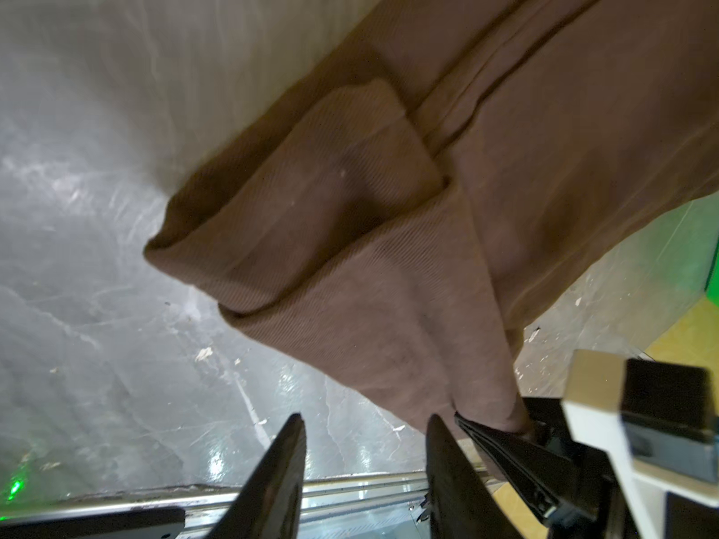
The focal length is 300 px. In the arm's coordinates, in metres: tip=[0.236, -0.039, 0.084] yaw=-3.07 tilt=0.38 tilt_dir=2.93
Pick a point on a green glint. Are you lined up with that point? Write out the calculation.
Green glint: pixel (15, 487)
Going straight down, the gripper lands at: (305, 282)
Gap right in the image ≈ -0.160 m
Gap up in the image ≈ -0.080 m
Image right, in the arm's axes = (cos(yaw), sin(yaw)) = (cos(-3.07), sin(-3.07)) = (-0.997, -0.072)
Image up, in the arm's axes = (-sin(yaw), cos(yaw)) = (0.072, -0.997)
Move = gap right × image right + gap up × image up = -0.160 × (-0.997, -0.072) + (-0.080) × (0.072, -0.997) = (0.154, 0.091) m
New position = tip + move = (0.236, -0.039) + (0.154, 0.091) = (0.390, 0.052) m
Length of the move = √(0.154² + 0.091²) = 0.179 m
Lined up (within 0.02 m)? 0.179 ≥ 0.02, so no
